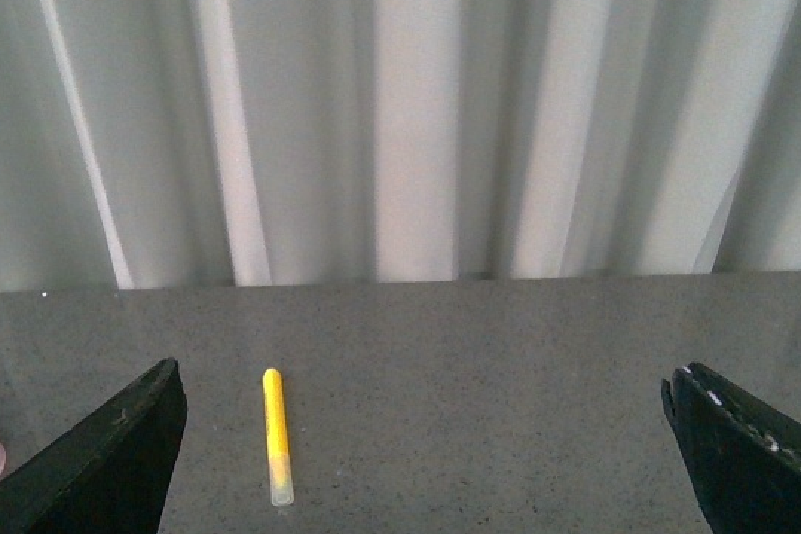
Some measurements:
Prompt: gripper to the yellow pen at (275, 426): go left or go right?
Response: left

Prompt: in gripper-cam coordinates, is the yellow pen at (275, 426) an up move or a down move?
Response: down

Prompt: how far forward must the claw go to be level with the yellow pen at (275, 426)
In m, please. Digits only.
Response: 0.257

